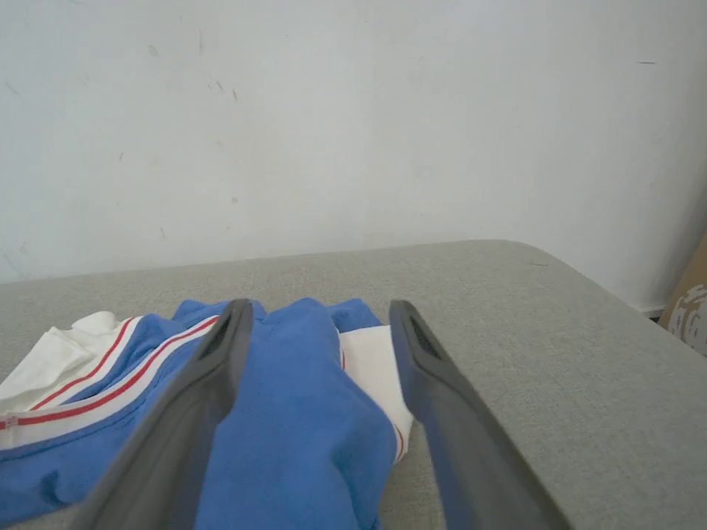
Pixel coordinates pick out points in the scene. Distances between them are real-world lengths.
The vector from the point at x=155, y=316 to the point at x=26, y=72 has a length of 44.4cm.
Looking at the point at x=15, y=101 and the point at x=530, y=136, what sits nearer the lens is the point at x=15, y=101.
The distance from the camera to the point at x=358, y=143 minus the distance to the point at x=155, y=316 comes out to 29.5cm.
